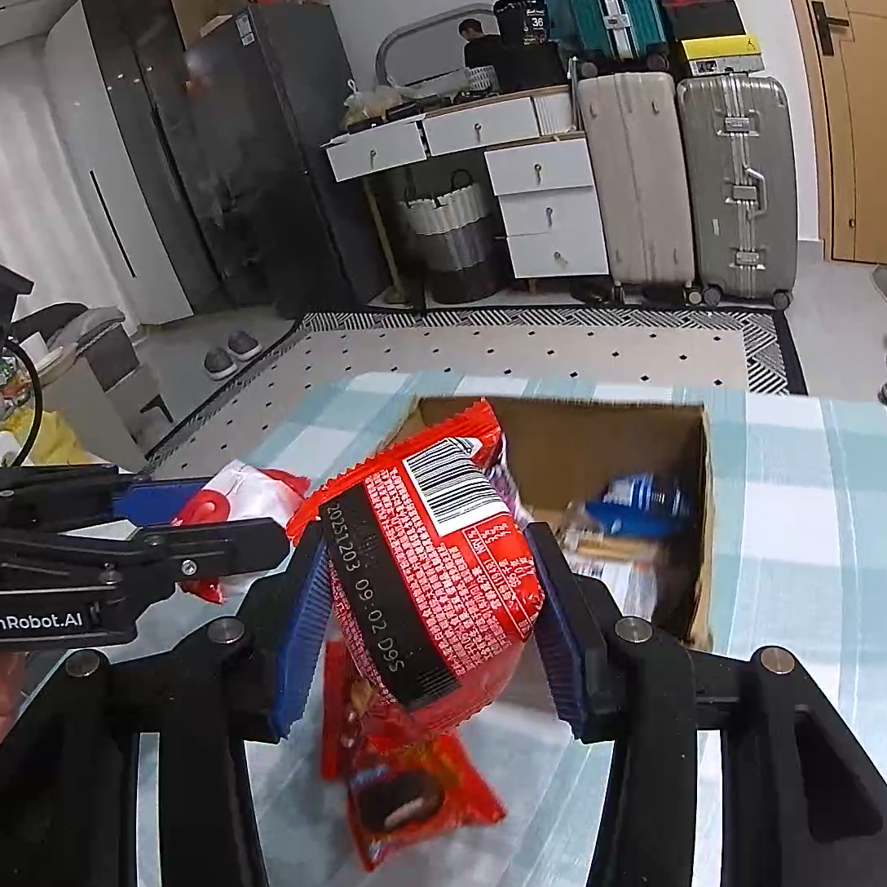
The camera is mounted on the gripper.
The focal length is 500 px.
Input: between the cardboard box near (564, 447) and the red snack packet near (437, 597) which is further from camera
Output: the cardboard box
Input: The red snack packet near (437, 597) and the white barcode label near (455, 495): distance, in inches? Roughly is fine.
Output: 1 inch
